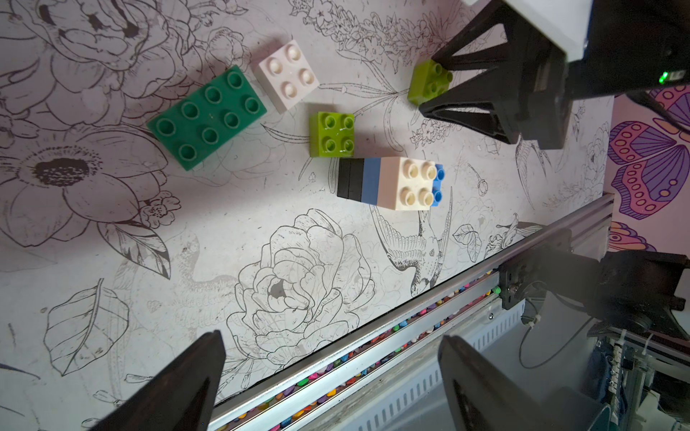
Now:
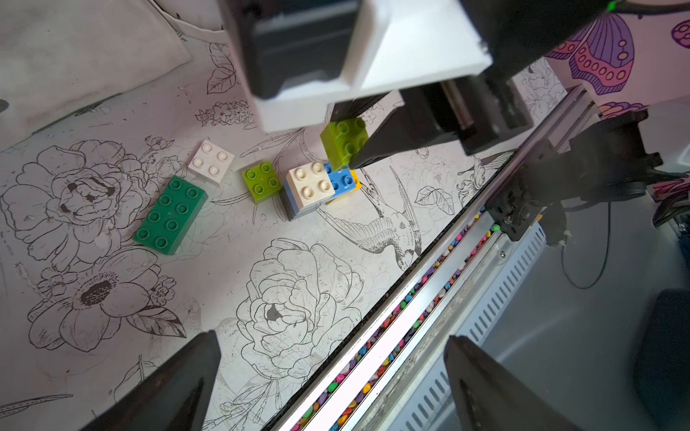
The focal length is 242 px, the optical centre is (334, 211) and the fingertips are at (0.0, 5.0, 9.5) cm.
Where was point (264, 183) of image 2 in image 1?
[338, 140]
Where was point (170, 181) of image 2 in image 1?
[227, 70]
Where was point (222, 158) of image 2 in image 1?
[305, 80]
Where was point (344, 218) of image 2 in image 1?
[388, 220]
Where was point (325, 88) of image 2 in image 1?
out of view
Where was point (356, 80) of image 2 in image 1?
out of view
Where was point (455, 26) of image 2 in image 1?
out of view
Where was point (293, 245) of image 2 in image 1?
[328, 224]
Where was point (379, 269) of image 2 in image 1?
[394, 286]
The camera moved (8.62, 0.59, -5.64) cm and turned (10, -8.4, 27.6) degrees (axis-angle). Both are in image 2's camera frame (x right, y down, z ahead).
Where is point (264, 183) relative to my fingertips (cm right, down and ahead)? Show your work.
Match in image 1: (338, 140)
Lens distortion: small
Without the rotation = (338, 140) rotated by (-10, 8.4, -27.6) degrees = (349, 180)
Shift in x = 349 - 264 = 85 px
Pixels from centre = 349 - 334 = 15 px
Depth = (focal length × move right - pixels from centre × move ahead) / shift = (242 × 8.62 - 15 × (-5.64)) / 85 = (2086.04 - (-84.6)) / 85 = 2170.64 / 85 = 25.5 cm
Right of the camera ≈ -7.3 cm
Down from the camera ≈ -2.8 cm
From the fingertips = (right, down, depth) - fingertips = (-7.3, -2.8, 25.5) - (0.0, 5.0, 9.5) = (-7.3, -7.8, 16.0) cm
Between the fingers? no
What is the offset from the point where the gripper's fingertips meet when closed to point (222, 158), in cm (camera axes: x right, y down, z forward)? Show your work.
Match in image 1: (305, 80)
Lens distortion: small
Without the rotation = (305, 80) rotated by (-10, 8.4, -27.6) degrees = (297, 148)
Shift in x = 297 - 222 = 75 px
Pixels from centre = 297 - 334 = -37 px
Depth = (focal length × move right - pixels from centre × move ahead) / shift = (242 × 8.62 - (-37) × (-5.64)) / 75 = (2086.04 - 208.68) / 75 = 1877.36 / 75 = 25.0 cm
Right of the camera ≈ -11.5 cm
Down from the camera ≈ -5.1 cm
From the fingertips = (right, down, depth) - fingertips = (-11.5, -5.1, 25.0) - (0.0, 5.0, 9.5) = (-11.5, -10.1, 15.5) cm
Between the fingers? no
